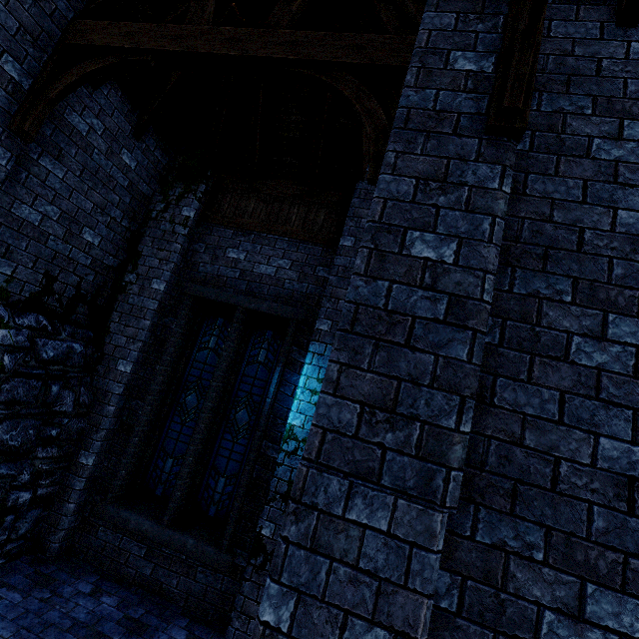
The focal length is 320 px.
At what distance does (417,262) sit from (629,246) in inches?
56.3

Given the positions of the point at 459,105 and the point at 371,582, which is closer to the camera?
the point at 371,582

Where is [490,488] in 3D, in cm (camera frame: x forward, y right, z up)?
(183, 98, -97)

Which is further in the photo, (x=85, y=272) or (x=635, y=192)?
(x=85, y=272)

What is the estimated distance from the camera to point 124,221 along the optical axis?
19.2 ft

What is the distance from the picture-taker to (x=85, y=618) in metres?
3.94

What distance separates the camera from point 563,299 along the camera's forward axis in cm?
205

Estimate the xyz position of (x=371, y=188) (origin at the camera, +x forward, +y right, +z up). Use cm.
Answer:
(557, 91, 229)

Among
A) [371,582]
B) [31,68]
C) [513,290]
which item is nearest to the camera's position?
[371,582]

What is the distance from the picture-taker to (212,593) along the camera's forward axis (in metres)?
4.54

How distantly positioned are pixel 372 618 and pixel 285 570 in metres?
0.46

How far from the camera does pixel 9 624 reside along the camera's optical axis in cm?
360

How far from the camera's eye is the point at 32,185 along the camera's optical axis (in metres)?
4.33

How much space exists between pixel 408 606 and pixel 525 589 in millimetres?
705

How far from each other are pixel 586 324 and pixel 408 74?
2117 millimetres

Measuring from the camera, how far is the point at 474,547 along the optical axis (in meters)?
1.77

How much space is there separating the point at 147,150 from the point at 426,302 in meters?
6.40

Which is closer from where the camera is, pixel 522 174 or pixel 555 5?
pixel 522 174

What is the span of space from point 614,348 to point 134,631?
5861 mm

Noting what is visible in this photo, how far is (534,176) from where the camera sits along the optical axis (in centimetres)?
230

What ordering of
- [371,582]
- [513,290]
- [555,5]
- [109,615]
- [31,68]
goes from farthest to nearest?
[109,615] → [31,68] → [555,5] → [513,290] → [371,582]

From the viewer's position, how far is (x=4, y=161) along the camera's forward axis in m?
3.75

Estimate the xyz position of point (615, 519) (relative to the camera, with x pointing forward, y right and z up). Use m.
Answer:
(1.72, 1.59, -1.08)
